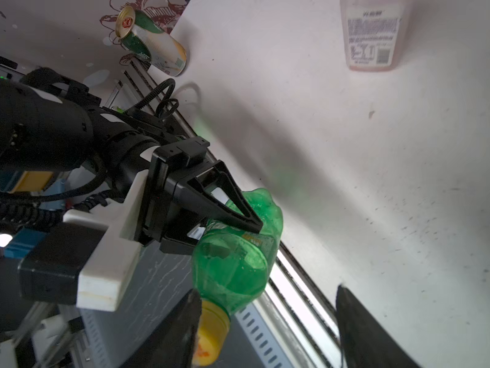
How wide is the green-and-gold can at (155,46) from the gripper's point of view? Use a full sentence. From the image, the width of the green-and-gold can at (155,46) is estimated at 6.5 cm.
Calculate the distance from the green bottle at (234,254) to the green-and-gold can at (155,46). Use a full sentence. A string stretched from the green bottle at (234,254) to the green-and-gold can at (155,46) would measure 40.8 cm.
